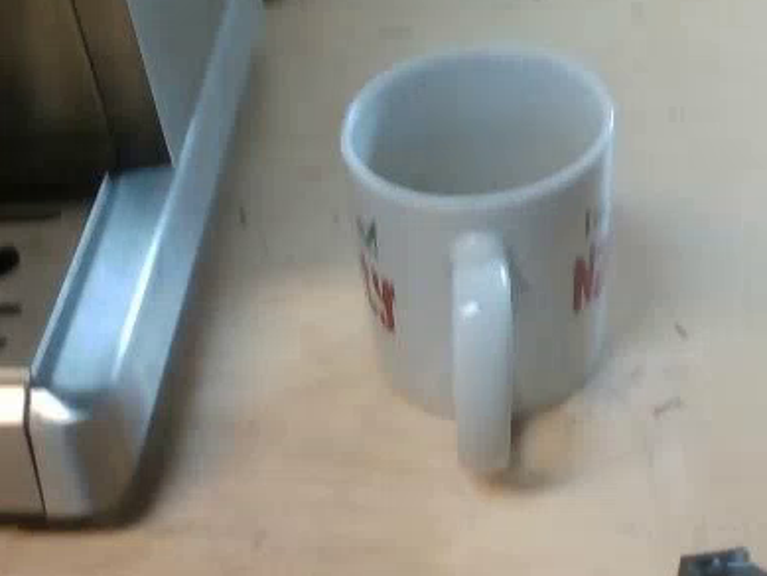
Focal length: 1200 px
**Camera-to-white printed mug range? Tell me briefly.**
It's 36.0 cm away.

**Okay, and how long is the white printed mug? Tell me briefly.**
Best guess, 13.4 cm.

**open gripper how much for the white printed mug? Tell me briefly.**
roughly 7.6 cm

